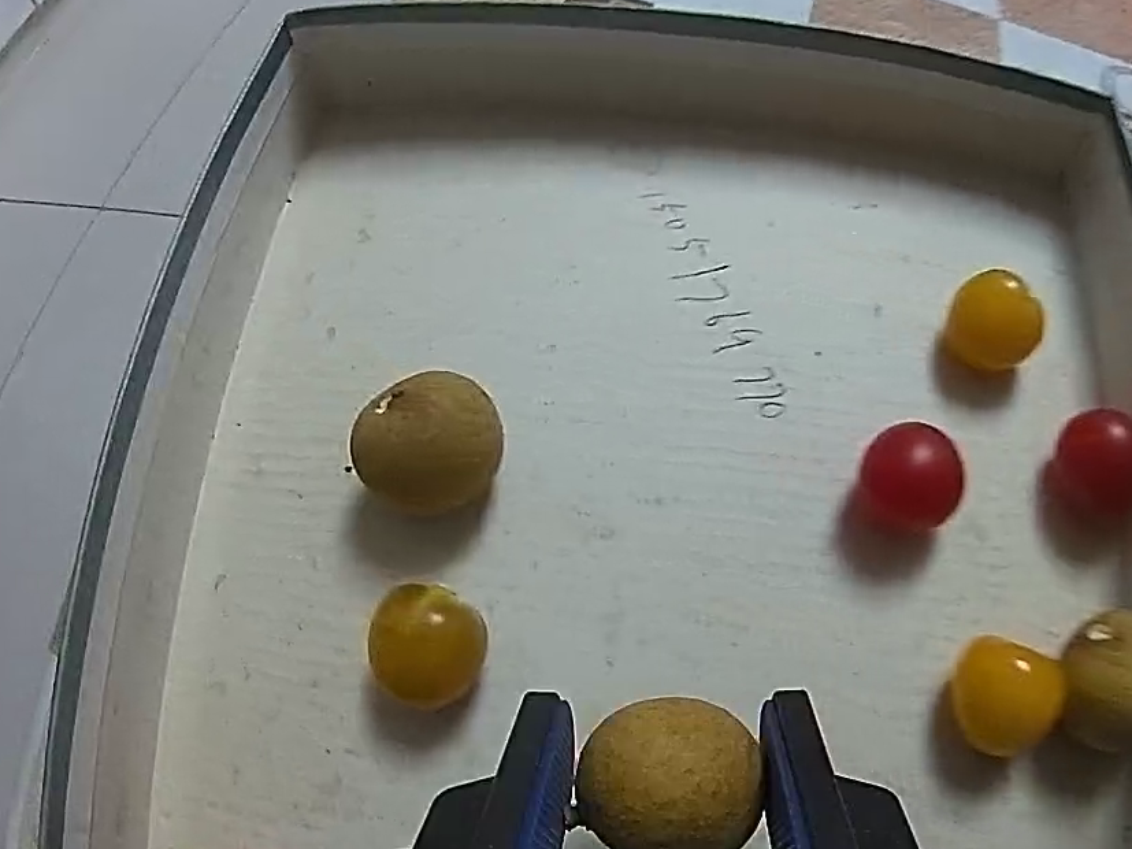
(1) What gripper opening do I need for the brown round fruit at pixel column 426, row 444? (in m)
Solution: Best guess: 0.028 meters.
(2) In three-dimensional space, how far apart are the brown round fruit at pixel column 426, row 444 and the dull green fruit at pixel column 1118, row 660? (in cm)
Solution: Just about 13.1 centimeters.
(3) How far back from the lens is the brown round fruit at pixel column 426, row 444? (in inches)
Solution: About 5.6 inches.
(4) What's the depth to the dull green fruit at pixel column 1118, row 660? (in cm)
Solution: About 13.8 centimeters.
